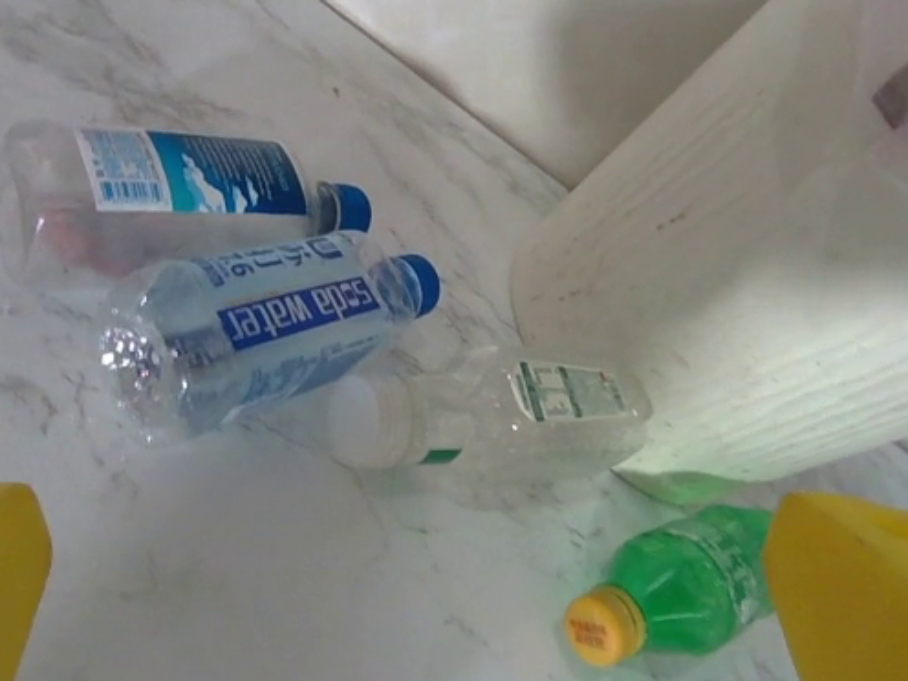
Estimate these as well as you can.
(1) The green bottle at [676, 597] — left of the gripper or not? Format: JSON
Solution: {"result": false}
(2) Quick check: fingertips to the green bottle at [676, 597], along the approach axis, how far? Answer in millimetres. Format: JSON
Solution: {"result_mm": 148}
